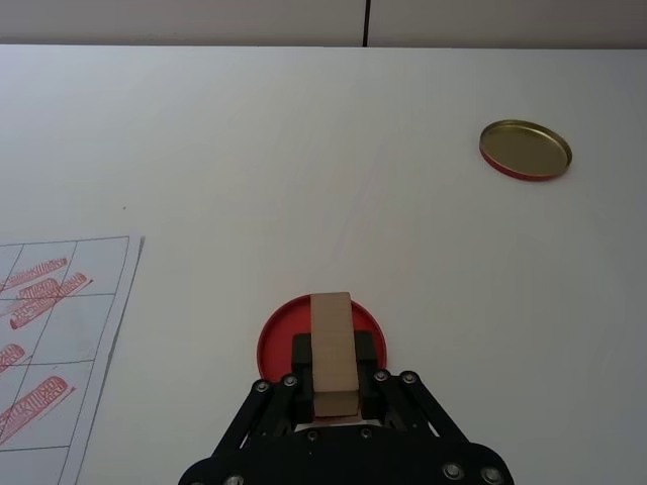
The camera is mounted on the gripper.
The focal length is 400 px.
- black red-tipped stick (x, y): Not in the image
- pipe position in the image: Not in view
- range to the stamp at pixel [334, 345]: 0.165 meters
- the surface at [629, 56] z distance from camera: 0.396 meters
